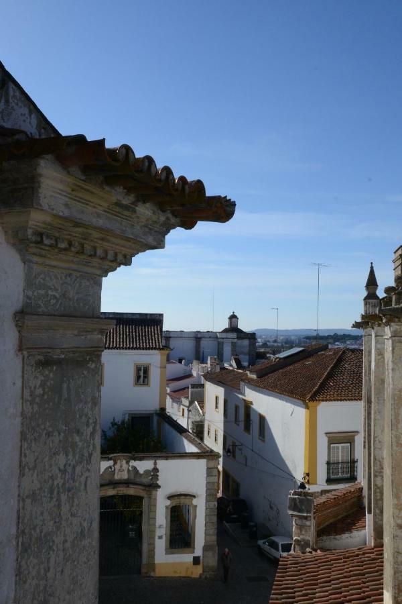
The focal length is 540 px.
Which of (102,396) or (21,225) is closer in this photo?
(21,225)

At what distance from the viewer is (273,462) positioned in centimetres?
2122

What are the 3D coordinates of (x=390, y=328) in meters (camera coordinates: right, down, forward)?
(2.35, 0.33, 6.67)

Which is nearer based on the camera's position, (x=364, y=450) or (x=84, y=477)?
(x=84, y=477)

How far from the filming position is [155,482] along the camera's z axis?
52.9 ft

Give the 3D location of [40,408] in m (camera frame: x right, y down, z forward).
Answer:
(-0.86, 0.57, 2.89)

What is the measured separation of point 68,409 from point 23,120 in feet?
5.44

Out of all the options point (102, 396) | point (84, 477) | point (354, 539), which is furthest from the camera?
point (102, 396)

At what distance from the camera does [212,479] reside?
16.5 m

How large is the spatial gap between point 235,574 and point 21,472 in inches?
653

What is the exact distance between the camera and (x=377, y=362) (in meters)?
9.73

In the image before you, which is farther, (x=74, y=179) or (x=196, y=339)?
(x=196, y=339)

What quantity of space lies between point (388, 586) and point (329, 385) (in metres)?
13.0

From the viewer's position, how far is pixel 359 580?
8117 mm

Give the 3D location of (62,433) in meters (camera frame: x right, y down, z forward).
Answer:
(-0.78, 0.74, 3.03)

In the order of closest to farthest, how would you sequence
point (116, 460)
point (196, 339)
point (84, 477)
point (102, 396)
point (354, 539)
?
1. point (84, 477)
2. point (354, 539)
3. point (116, 460)
4. point (102, 396)
5. point (196, 339)

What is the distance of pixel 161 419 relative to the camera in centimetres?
2303

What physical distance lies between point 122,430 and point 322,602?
14613 millimetres

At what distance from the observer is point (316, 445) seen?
61.0ft

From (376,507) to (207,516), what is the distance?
7959mm

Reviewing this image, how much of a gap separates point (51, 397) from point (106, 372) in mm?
21066

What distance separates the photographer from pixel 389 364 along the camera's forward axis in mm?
6734

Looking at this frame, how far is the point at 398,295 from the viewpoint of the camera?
678cm
